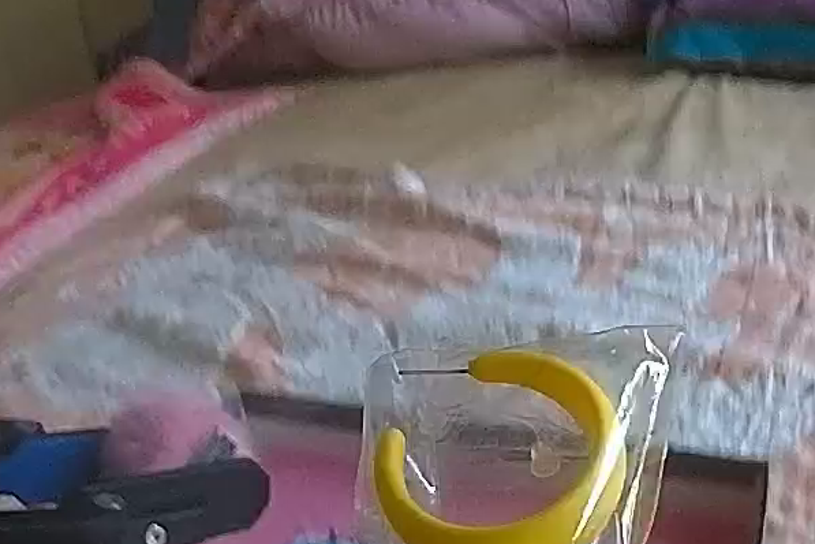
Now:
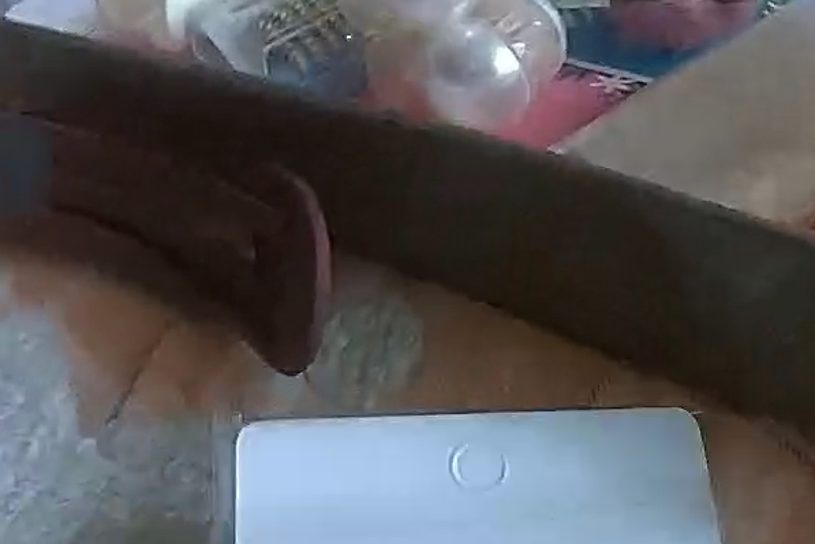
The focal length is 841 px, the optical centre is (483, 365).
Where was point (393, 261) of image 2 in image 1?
out of view
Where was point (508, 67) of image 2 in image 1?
out of view
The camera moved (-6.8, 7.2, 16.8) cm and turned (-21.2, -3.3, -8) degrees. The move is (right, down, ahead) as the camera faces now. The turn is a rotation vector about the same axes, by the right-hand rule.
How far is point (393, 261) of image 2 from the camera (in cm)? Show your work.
Same point in image 1: out of view, so can't triangulate
Estimated depth: about 14.6 cm
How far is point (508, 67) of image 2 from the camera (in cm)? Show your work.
Same point in image 1: out of view, so can't triangulate
Estimated depth: about 15.6 cm
